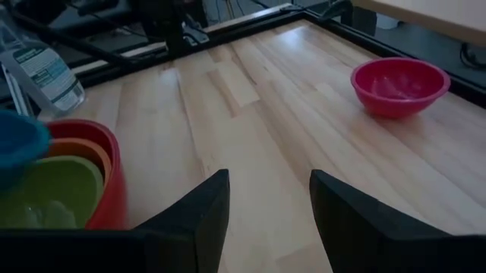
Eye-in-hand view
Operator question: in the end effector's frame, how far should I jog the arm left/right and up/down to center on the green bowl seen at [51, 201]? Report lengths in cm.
22.8cm to the left / 10.8cm down
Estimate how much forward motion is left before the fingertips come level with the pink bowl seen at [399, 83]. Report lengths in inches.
11.0in
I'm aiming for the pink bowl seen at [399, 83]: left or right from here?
Right
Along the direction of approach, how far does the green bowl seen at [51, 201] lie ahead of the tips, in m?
0.136m
